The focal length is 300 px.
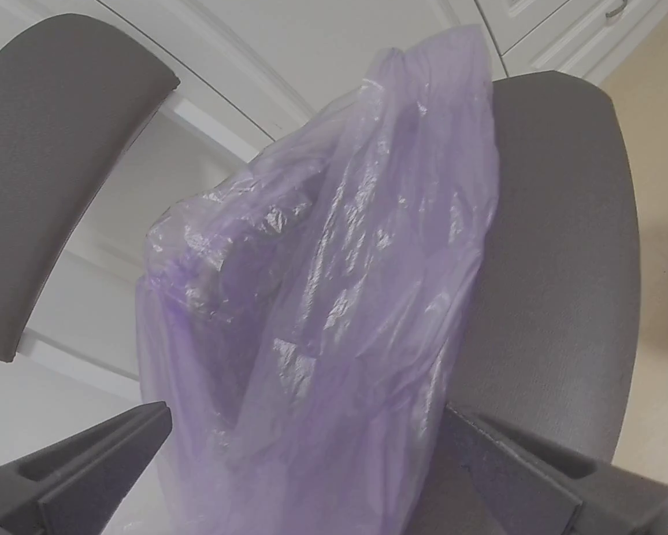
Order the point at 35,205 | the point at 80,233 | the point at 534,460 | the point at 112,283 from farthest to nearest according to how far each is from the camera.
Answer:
the point at 112,283
the point at 80,233
the point at 35,205
the point at 534,460

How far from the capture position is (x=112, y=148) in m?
0.259

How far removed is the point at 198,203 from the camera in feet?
0.797

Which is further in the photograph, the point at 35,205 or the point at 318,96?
the point at 318,96

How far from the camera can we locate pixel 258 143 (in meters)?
0.425

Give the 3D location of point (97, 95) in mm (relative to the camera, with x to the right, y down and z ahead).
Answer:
(-248, -185, 232)

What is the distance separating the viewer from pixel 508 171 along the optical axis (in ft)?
0.476

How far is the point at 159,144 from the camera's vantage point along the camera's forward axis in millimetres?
366

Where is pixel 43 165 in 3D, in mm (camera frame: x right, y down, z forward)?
(-283, -101, 204)

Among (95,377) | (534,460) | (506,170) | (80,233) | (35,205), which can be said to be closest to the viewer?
(534,460)

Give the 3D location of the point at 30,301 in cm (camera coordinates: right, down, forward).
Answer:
(-30.0, 3.6, 21.0)

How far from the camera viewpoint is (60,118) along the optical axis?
0.686 ft

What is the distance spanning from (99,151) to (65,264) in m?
0.350

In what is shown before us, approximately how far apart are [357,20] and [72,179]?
1.351 ft

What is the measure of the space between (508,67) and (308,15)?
37.7 cm

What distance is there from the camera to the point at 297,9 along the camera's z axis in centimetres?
31.4

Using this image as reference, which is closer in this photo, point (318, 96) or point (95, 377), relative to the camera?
point (95, 377)

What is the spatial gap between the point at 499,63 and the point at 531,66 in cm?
9.1

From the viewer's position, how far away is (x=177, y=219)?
235mm

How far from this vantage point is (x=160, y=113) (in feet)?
1.091

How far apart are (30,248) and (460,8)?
2.119 ft

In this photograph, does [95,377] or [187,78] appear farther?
[187,78]

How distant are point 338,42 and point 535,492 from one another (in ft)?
1.574
